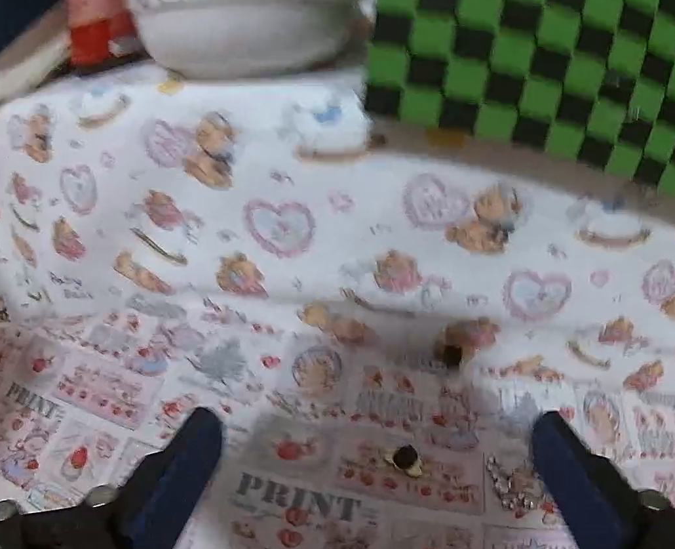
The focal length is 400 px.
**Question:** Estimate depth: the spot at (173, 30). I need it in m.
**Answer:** about 0.136 metres

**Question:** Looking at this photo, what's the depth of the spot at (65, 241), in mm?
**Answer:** about 225 millimetres

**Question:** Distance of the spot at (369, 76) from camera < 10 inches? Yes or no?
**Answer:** yes

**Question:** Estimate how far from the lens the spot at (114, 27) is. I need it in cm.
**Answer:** about 19.3 centimetres

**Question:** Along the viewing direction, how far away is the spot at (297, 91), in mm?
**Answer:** about 159 millimetres

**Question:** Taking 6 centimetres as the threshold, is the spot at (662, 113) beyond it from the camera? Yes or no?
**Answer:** yes

